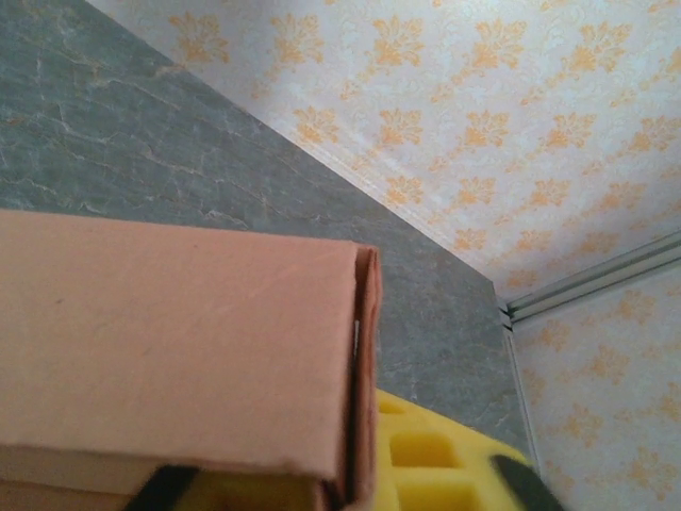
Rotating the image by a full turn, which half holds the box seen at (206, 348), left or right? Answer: left
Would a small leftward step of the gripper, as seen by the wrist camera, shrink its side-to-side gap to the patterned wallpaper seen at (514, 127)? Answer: no
